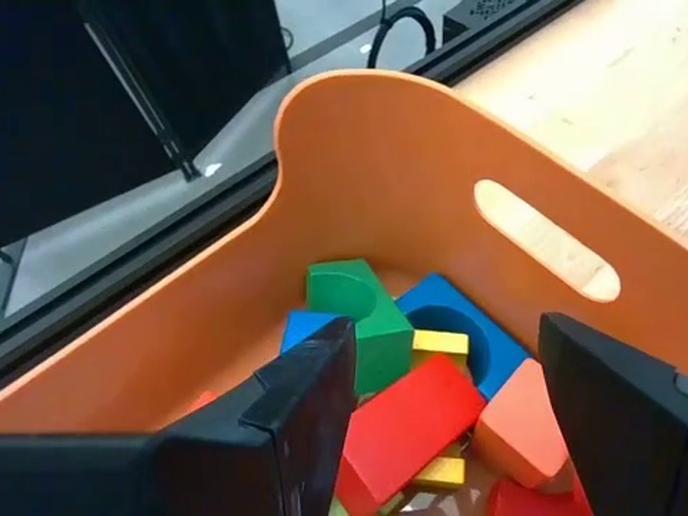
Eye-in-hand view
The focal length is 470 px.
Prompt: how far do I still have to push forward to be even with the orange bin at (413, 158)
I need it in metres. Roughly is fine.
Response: 0.08

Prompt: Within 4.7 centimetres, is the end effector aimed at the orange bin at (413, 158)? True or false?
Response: true

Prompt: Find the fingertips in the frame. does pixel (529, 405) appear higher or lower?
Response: lower

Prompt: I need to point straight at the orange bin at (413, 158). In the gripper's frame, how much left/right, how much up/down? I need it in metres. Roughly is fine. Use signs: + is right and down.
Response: [-0.01, -0.03]

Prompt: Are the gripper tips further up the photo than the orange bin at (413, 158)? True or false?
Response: false

